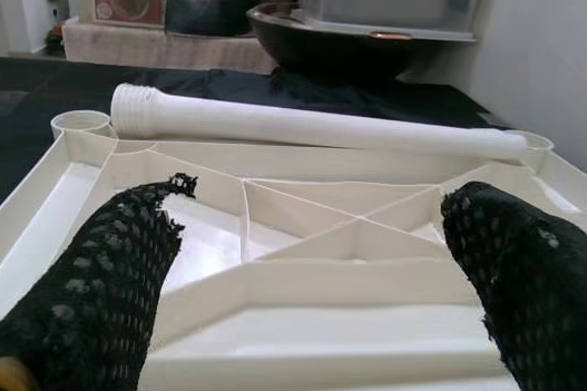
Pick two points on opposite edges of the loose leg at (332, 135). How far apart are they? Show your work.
True size ≈ 41.3 cm
Endpoints: (110, 109), (525, 158)
Size in the image = sqrt((525 - 110)^2 + (158 - 109)^2) = 418 px
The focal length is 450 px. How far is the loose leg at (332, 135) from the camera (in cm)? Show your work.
Depth = focal length * true size / size in the image = 450 * 41.3 / 418 = 44.5 cm
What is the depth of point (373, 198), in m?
0.373
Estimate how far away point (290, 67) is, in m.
0.823
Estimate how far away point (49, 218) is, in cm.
33.6
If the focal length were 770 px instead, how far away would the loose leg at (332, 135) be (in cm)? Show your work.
Depth = focal length * true size / size in the image = 770 * 41.3 / 418 = 76.1 cm
